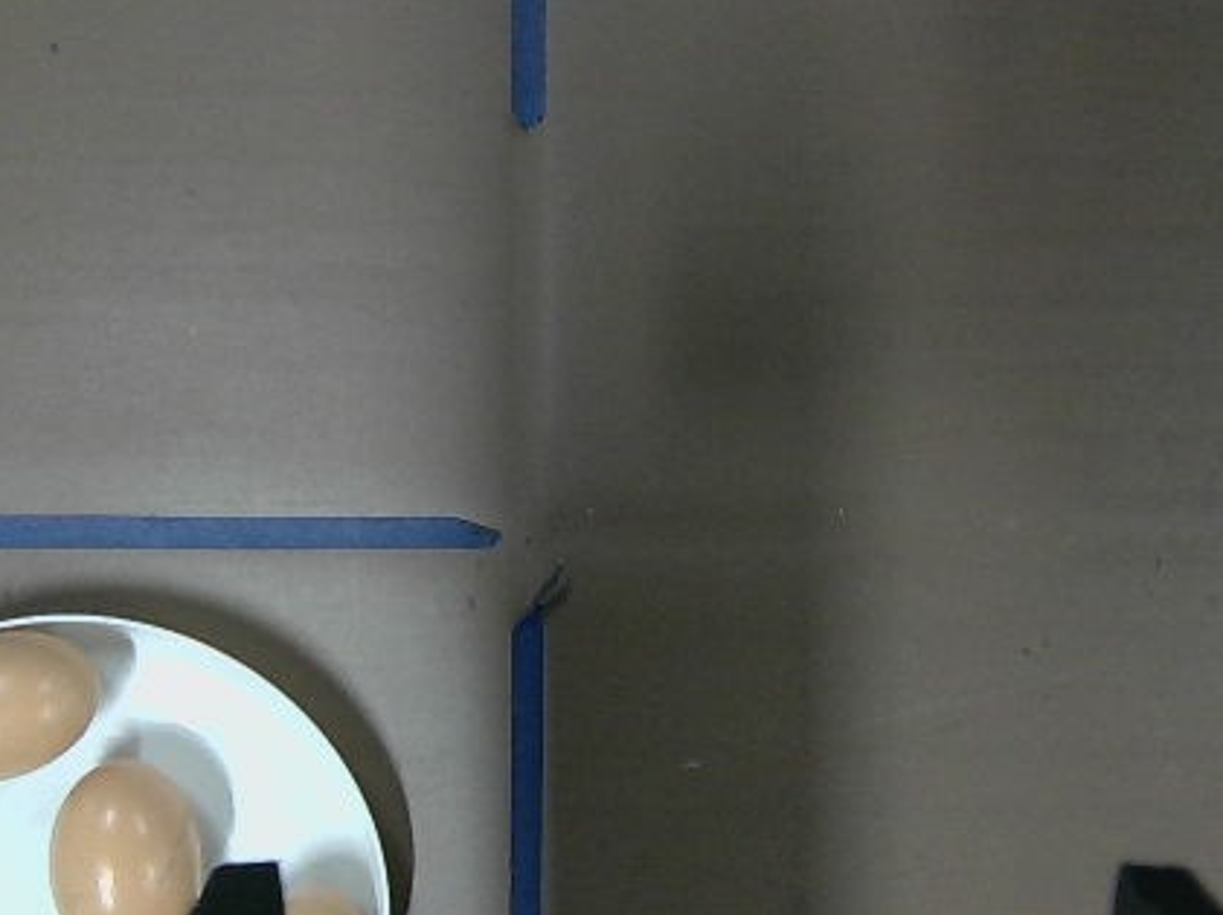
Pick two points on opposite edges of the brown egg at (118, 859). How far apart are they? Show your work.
Physical span ~ 4.2 cm
Opposite edges: (50, 859), (198, 859)
Apparent span = 198 - 50 = 148 px
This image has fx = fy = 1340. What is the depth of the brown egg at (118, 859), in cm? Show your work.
Distance = focal length * physical span / apparent span = 1340 * 4.2 / 148 = 38.0 cm
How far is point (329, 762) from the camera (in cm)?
39.7
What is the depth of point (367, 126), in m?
0.385
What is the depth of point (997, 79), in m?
0.383
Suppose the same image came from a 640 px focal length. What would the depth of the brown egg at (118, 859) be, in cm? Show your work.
Distance = focal length * physical span / apparent span = 640 * 4.2 / 148 = 18.2 cm
